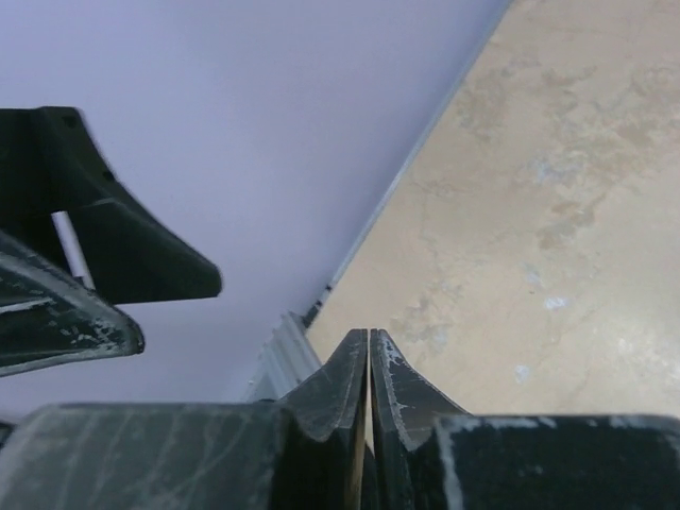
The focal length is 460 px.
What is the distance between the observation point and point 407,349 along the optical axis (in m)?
0.529

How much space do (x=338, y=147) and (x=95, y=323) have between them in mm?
562

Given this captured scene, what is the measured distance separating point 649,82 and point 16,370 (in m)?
0.510

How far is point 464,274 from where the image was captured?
1.649ft

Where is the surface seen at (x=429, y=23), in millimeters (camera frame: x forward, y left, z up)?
(663, -131, 336)

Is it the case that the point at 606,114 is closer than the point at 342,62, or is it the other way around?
the point at 606,114

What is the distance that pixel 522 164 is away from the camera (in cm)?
49.5

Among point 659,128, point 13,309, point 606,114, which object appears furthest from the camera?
point 606,114

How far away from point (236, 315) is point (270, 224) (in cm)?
16.0

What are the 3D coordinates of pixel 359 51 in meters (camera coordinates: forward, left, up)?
(0.646, -0.028, 0.284)

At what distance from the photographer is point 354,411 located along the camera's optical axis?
0.081 m

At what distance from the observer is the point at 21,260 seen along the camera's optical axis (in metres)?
0.168

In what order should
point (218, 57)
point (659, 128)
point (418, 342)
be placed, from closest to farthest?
1. point (659, 128)
2. point (418, 342)
3. point (218, 57)

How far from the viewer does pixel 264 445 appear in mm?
32

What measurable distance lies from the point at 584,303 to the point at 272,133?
458 mm

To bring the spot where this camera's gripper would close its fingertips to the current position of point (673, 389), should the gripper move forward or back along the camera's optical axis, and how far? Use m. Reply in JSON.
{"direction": "forward", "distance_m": 0.156}

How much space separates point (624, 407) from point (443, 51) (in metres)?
0.557

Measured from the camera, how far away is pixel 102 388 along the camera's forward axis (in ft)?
2.355

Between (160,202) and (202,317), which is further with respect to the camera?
(202,317)

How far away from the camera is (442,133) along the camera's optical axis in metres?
0.635

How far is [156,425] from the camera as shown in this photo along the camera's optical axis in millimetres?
34

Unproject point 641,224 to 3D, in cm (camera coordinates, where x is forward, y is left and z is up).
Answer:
(36.5, -25.1, 2.5)

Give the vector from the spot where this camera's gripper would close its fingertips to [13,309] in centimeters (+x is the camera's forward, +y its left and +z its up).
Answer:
(2.6, 12.6, 0.8)

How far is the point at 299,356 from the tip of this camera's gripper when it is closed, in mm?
564

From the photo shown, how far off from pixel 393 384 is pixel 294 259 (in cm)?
65.6

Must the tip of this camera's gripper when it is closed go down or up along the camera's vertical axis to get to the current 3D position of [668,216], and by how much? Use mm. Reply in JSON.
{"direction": "up", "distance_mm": 60}

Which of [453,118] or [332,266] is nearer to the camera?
[453,118]
